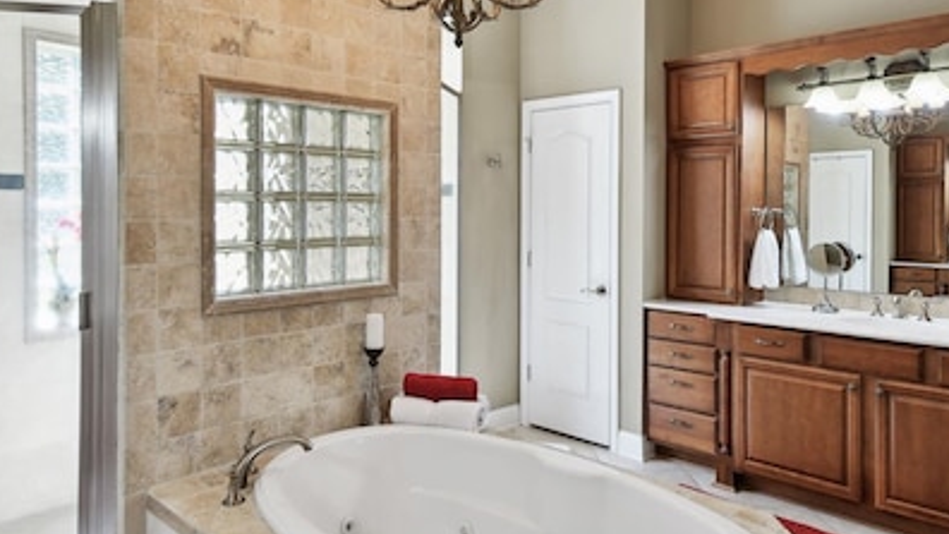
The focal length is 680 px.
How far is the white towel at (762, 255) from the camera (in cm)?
369.1
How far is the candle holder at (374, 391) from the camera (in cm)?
281.2
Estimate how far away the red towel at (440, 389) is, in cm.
278.3
